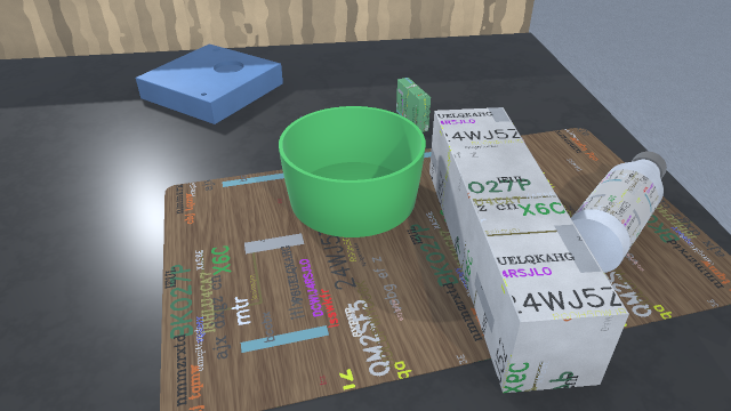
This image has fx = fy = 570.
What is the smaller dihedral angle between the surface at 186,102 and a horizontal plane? 89°.
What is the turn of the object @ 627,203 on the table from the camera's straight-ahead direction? 39°.
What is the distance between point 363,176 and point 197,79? 0.26 m.
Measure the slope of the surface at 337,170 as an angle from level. 0°.
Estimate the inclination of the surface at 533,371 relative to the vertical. 0°.
